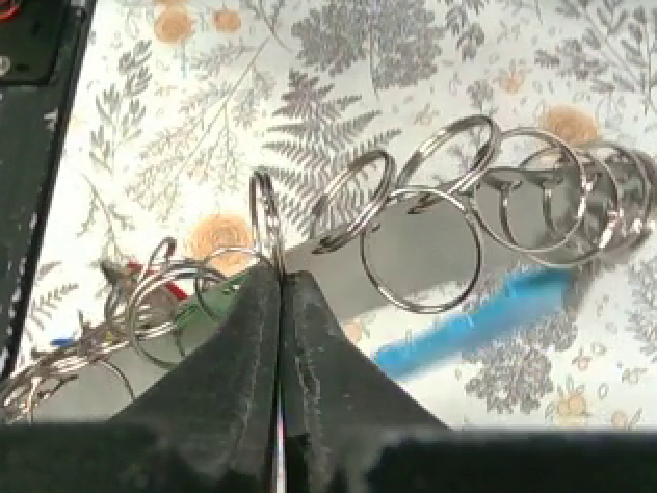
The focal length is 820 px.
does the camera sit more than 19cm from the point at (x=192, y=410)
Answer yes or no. no
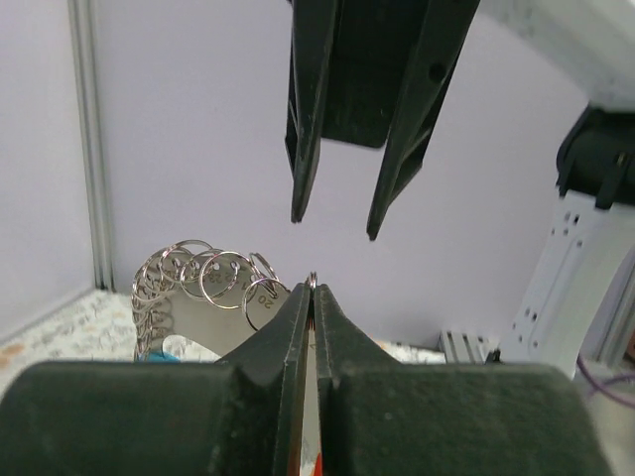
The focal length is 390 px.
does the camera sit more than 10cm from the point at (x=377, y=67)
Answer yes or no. yes
